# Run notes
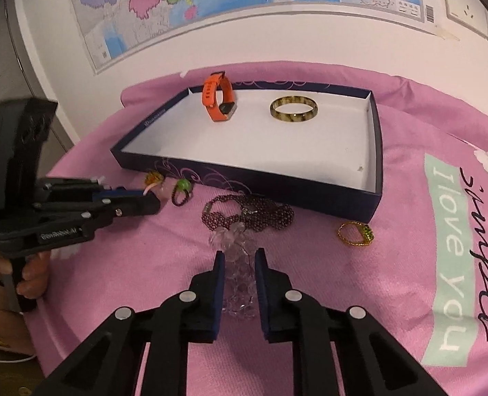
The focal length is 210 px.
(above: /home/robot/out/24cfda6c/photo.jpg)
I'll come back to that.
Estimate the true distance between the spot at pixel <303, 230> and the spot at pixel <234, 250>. About 5.1 centimeters apart.
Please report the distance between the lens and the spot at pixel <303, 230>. Roughly 14.2 centimeters.
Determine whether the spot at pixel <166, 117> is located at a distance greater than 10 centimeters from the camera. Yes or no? Yes.
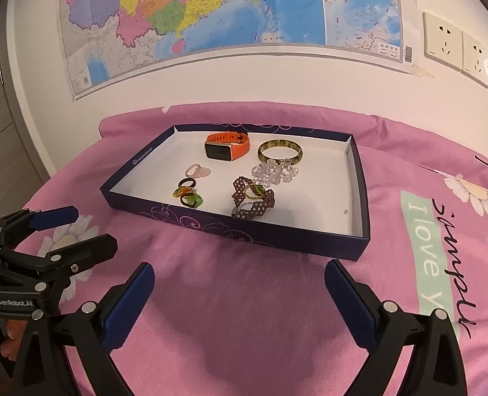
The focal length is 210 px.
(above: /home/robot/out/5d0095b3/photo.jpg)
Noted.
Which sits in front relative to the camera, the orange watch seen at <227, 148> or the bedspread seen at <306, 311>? Looks like the bedspread.
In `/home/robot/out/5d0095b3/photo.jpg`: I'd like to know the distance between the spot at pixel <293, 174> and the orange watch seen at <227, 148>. They're about 9.4 centimeters apart.
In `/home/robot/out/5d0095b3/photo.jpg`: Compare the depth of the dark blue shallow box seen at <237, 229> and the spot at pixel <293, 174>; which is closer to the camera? Going with the dark blue shallow box seen at <237, 229>.
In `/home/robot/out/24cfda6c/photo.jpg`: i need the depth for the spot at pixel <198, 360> I'd estimate 9.5 centimeters.
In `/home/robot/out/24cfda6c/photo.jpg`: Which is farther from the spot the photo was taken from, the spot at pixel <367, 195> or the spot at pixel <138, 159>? That's the spot at pixel <138, 159>.
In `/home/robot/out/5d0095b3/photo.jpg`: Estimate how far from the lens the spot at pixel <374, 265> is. 15.0 centimeters.
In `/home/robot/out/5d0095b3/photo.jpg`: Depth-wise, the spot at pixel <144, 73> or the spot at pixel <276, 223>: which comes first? The closer one is the spot at pixel <276, 223>.
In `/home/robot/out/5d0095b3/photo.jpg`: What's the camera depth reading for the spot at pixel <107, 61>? About 38.7 centimeters from the camera.
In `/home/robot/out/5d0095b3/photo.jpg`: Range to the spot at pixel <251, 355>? Roughly 11.2 centimeters.
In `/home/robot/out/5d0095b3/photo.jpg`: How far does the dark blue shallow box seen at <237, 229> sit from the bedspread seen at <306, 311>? Just about 8.7 centimeters.
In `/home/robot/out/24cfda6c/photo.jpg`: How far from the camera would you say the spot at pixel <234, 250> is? The camera is 13.2 centimeters from the spot at pixel <234, 250>.
